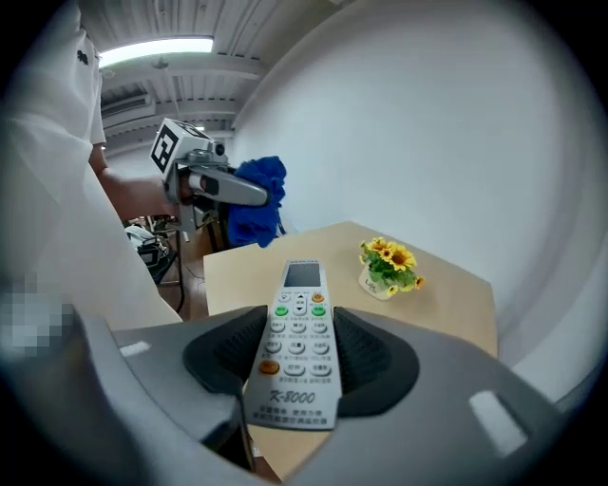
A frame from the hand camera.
The point at <253, 224> closer than 10 cm to the lens? (Y/N) N
Could you tell me how far apart the point at <253, 224> and the remote at <296, 341> really are (cm)? Round it. Tell me briefly. 14 cm or so.
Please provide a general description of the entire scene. In the foreground, a gripper holds a light-coloured remote control above a light wooden table on which a small pot of yellow flowers stands. To the left, a person in a white top is beside a second gripper device that holds a blue cloth. The setting is an indoor space with pale walls and a bright ceiling light.
How far away does the remote at <296, 341> sit from the point where this was shot (cm)? Round it. Tell me briefly. Roughly 8 cm from the viewpoint.
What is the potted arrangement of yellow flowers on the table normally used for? It is normally used as a decoration to brighten a room or tabletop.
